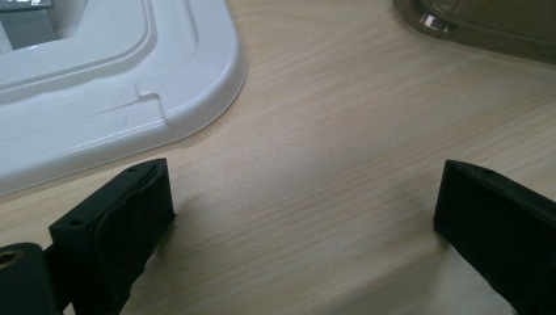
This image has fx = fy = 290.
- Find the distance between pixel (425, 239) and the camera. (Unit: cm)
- ~9.7 centimetres.
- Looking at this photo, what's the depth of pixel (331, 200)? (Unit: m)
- ~0.104 metres.
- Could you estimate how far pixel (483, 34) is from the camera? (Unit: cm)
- ~13.4 centimetres.
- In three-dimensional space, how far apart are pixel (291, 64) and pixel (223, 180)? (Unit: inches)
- ~2.5 inches.
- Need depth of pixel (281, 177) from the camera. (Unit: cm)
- ~10.7 centimetres.
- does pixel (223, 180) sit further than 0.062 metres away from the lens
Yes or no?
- Yes.
